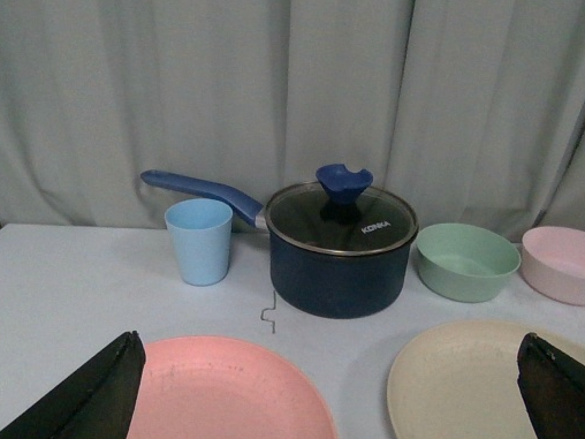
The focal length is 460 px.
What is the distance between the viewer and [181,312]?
0.503 m

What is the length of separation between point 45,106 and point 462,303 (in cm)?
54.9

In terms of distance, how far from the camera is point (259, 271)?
0.576m

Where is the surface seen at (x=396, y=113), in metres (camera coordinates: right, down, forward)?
(0.121, -0.123, 0.545)

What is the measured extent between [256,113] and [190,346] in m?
0.276

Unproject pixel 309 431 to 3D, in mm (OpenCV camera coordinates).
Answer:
(13, 166, 353)

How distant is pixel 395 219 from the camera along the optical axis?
1.655 ft

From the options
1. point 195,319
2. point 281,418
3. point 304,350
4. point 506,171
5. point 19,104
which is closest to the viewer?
point 281,418

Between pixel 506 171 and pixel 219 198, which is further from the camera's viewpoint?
pixel 506 171

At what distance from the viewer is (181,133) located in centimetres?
55.1

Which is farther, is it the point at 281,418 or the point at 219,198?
the point at 219,198

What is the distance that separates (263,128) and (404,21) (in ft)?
0.630

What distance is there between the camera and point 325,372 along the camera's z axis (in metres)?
0.432

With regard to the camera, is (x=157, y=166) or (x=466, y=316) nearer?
(x=466, y=316)

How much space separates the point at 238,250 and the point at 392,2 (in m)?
0.342

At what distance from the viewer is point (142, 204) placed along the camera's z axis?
2.031 feet

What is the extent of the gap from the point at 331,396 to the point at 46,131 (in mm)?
466

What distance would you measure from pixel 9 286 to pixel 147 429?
28.9 centimetres

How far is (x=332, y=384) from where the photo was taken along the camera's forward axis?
0.421 metres

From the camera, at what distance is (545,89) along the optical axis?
53.8cm

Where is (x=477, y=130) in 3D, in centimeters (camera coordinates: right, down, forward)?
(21.7, -10.4, 55.0)

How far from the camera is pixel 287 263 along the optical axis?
1.618 ft

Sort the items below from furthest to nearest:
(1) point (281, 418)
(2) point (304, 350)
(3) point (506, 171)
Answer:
1. (3) point (506, 171)
2. (2) point (304, 350)
3. (1) point (281, 418)
